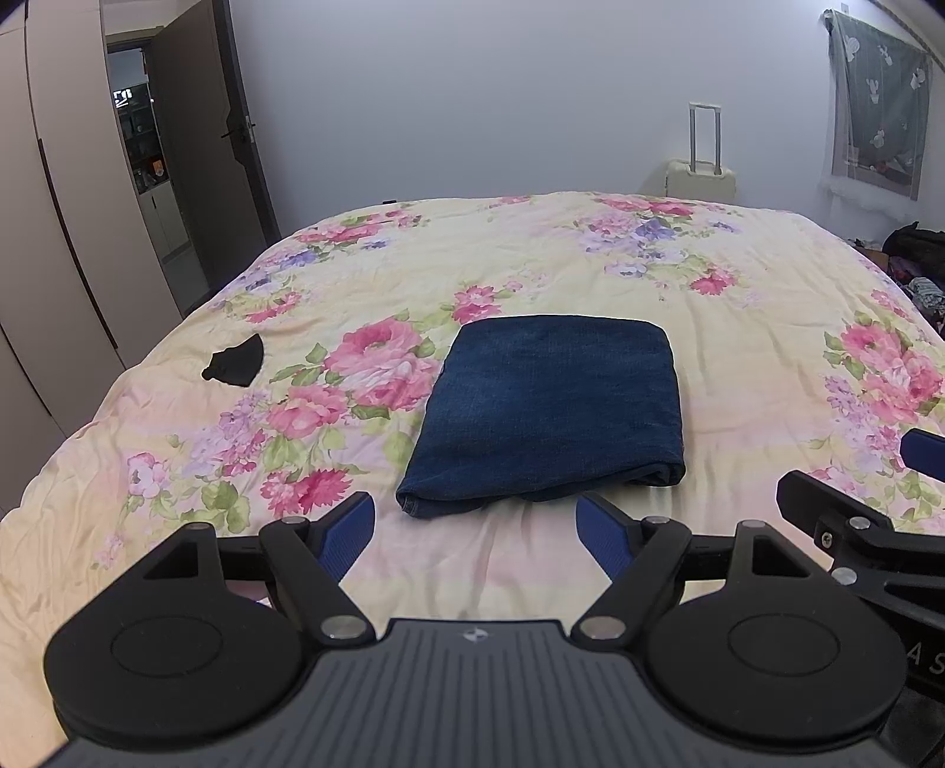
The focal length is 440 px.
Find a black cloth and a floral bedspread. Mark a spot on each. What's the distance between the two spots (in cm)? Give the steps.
Black cloth: at (543, 406), depth ≈ 45.6 cm
Floral bedspread: at (805, 361), depth ≈ 49.8 cm
Offset across the image ≈ 40.5 cm
Depth offset = 49.8 - 45.6 = 4.2 cm
Distance = √(offset across the image² + depth offset²) = √(40.5² + 4.2²) = 40.7 cm
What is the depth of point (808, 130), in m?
1.548
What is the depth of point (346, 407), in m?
0.549
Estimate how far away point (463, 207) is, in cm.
117.0
